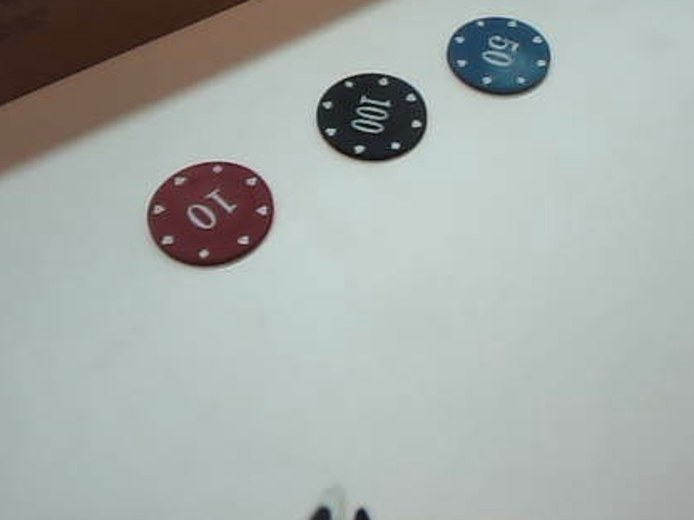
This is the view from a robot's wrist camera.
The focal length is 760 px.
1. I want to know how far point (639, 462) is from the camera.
approximately 19.7 cm
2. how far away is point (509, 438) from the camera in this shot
approximately 20.2 cm
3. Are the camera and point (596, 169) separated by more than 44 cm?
nope
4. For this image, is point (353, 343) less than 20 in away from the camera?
yep
